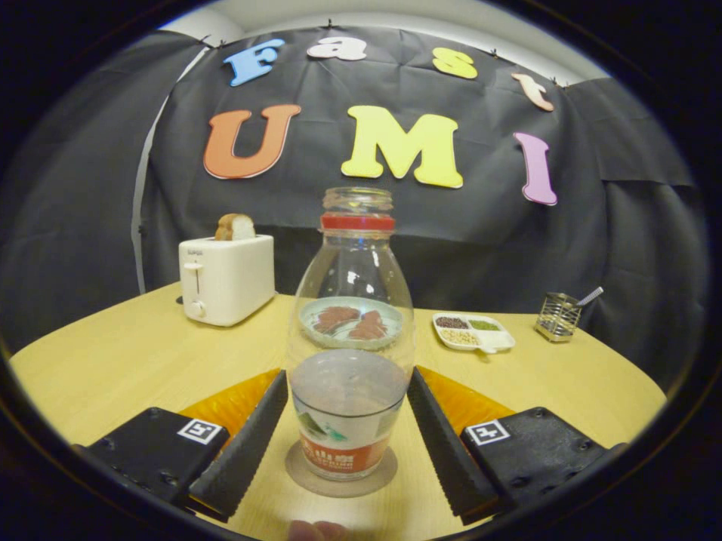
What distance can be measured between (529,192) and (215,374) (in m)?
0.930

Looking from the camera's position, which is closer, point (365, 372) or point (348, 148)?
point (365, 372)

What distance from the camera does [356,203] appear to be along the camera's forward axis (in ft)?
0.326

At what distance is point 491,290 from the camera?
671mm

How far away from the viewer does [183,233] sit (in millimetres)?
606

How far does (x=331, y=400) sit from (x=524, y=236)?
2.587 ft

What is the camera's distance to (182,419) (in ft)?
0.198

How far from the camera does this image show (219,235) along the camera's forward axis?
40.4 cm

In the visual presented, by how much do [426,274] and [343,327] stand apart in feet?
1.912

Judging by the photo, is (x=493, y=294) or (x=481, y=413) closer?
(x=481, y=413)

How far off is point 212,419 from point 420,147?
2.495ft

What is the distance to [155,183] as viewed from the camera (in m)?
0.569

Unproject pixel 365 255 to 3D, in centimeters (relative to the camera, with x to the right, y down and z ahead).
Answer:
(0.2, -0.7, 10.3)

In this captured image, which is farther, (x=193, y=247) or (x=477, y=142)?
(x=477, y=142)

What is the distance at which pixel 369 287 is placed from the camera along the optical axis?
0.100m

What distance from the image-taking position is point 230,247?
1.150 ft

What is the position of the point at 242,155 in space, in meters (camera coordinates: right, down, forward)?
(-0.336, -0.391, 0.586)

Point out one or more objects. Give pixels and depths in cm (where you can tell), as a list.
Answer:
- wooden table (106, 369)
- bottle (350, 332): 9.6 cm
- round coaster (341, 487)
- wire holder (557, 316)
- white toaster (226, 279): 35.2 cm
